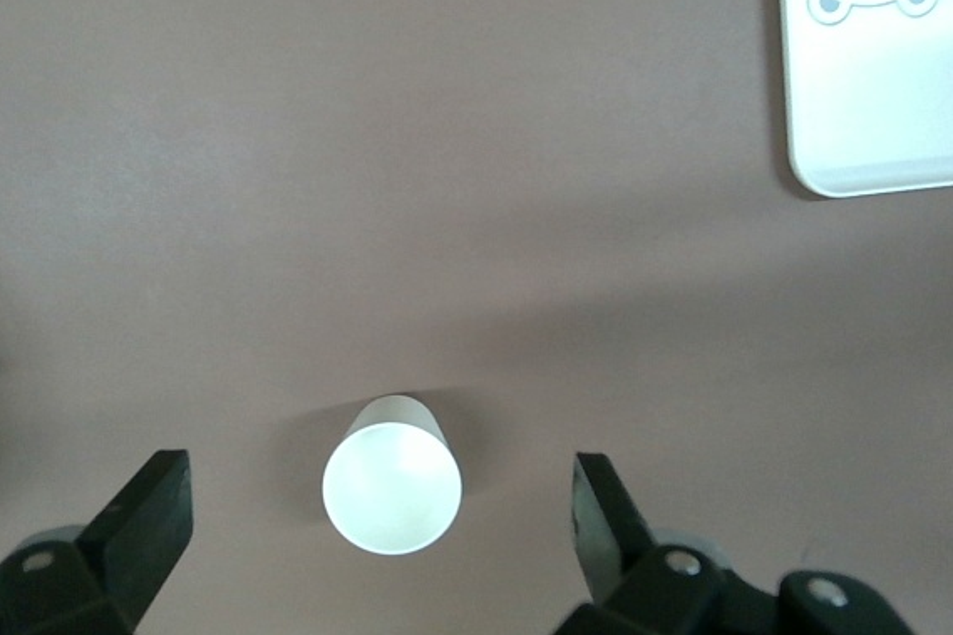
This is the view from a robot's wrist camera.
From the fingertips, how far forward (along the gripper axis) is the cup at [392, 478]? 0.196 meters
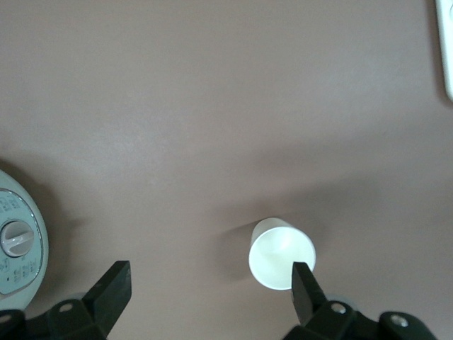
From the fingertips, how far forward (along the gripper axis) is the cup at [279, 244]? 0.194 meters
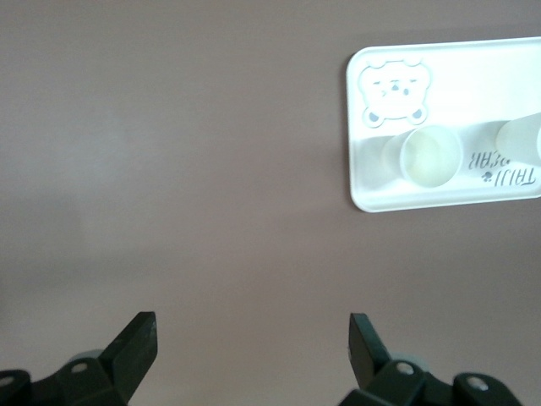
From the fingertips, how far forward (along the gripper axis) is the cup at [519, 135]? 0.269 meters
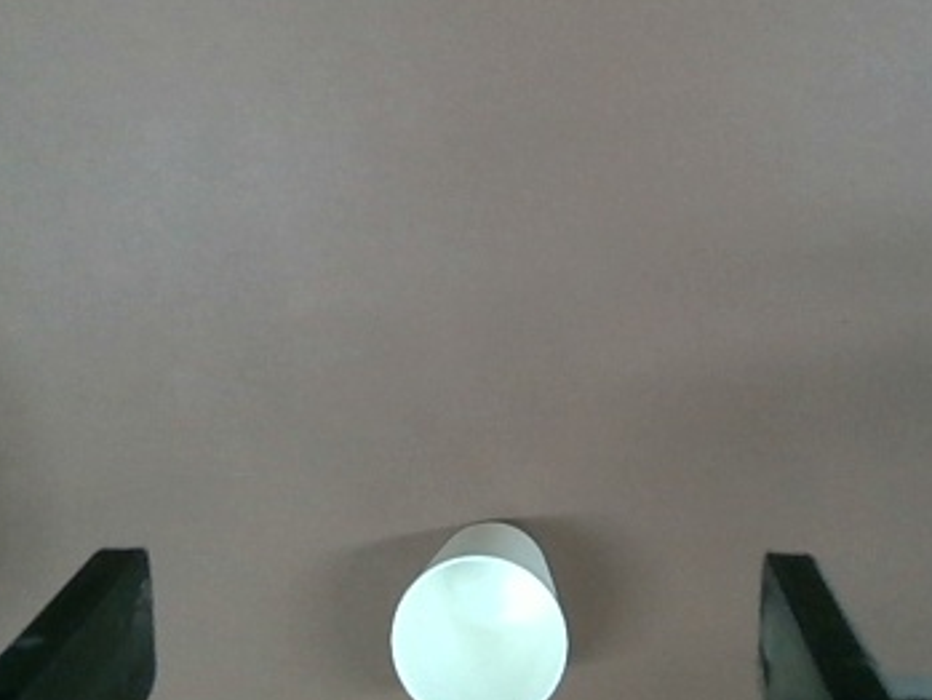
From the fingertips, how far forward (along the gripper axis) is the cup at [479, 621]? 0.279 meters
